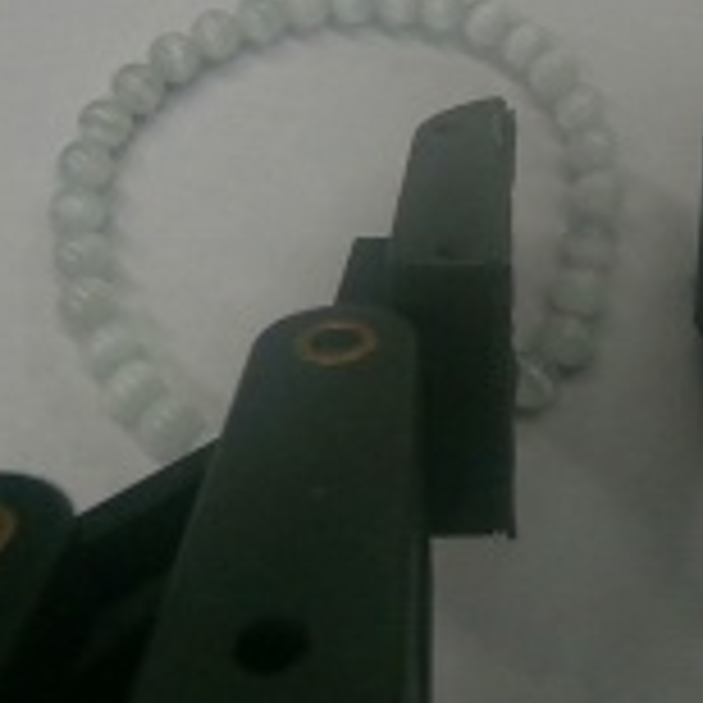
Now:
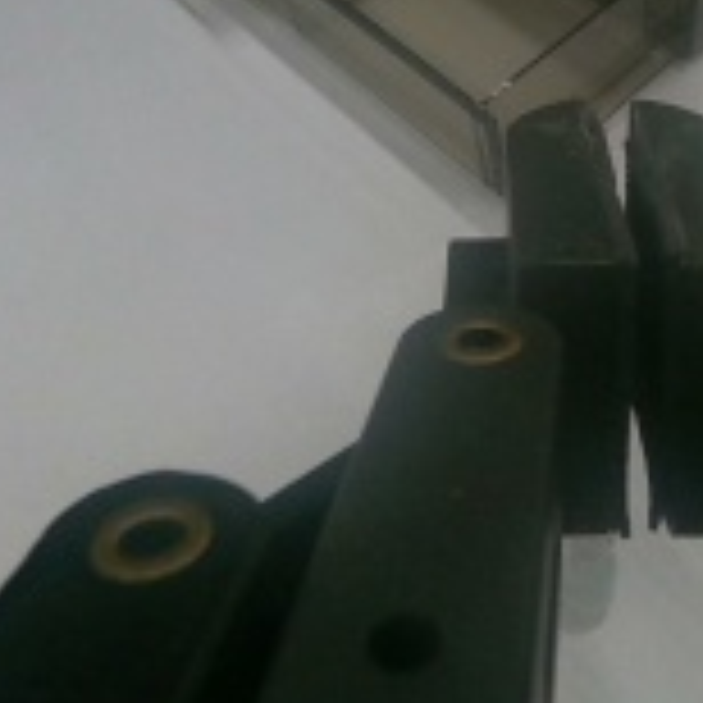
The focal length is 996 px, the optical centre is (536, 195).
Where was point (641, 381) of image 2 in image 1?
on the gripper
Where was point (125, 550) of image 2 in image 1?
on the gripper
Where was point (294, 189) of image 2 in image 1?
out of view
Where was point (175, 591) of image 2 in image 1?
on the gripper
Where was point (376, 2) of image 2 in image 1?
out of view
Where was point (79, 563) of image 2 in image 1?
on the gripper
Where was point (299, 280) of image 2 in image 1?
out of view
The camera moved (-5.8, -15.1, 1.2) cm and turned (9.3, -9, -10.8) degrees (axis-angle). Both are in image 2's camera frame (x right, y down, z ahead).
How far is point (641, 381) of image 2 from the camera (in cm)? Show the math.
Same point in image 1: it moves with the camera, so can't triangulate
Depth ≈ 8.7 cm
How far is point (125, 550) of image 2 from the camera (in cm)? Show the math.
Same point in image 1: it moves with the camera, so can't triangulate
Depth ≈ 5.9 cm
